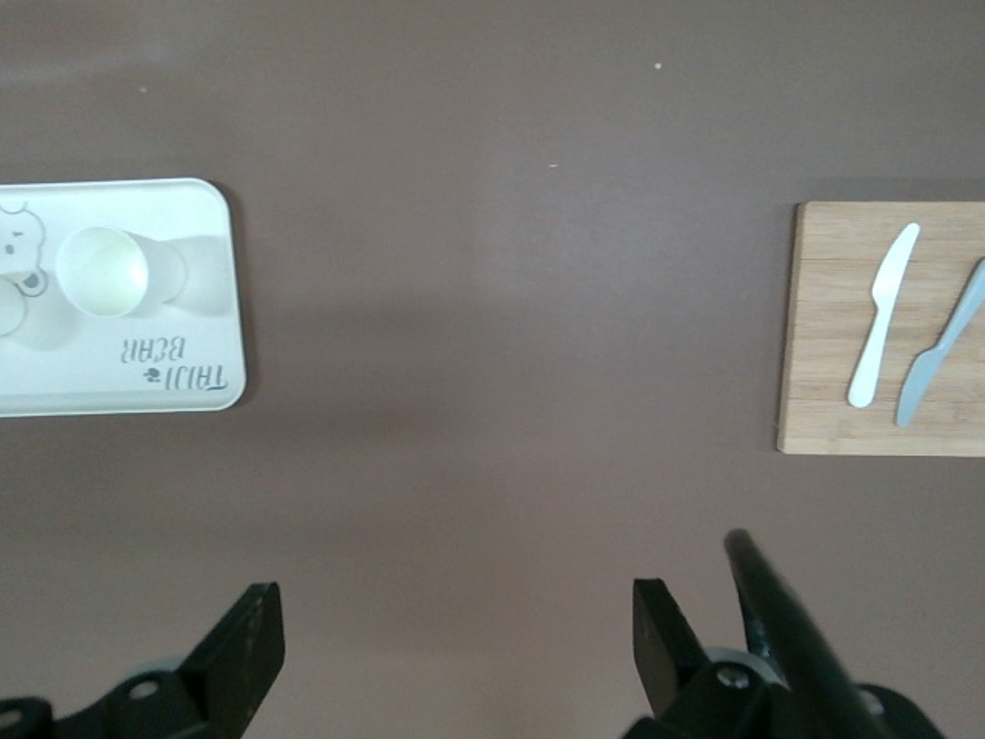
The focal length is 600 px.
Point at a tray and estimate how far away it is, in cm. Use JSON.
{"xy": [202, 330], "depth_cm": 57.7}
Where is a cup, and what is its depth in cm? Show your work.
Pixel: (108, 273)
Edges: (120, 230), (120, 314)
Span in the image = 314 - 230 = 84 px
Real span: about 7.6 cm
Distance = focal length * real span / span in the image = 600 * 7.6 / 84 = 54.3 cm
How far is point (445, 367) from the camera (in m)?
0.580
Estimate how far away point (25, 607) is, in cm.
63.3
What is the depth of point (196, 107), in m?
0.545
